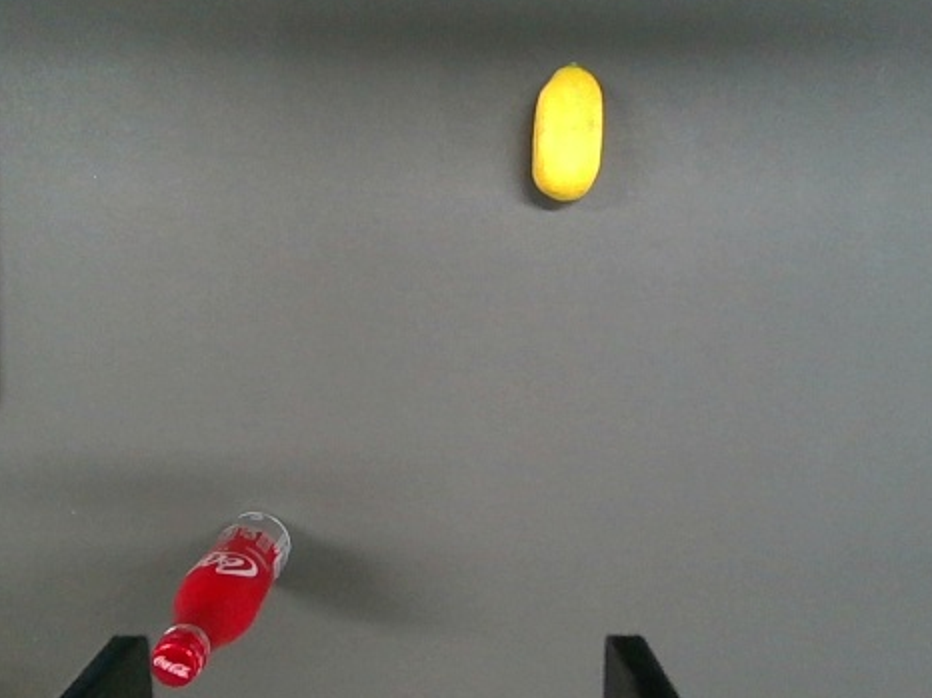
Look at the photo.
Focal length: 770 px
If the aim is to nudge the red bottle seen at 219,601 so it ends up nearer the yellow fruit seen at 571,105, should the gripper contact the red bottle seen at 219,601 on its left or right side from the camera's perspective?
left
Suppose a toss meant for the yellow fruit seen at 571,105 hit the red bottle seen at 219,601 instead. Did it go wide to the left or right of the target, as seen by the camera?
left
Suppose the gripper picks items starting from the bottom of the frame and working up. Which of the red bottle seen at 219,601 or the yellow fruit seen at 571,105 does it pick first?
the red bottle
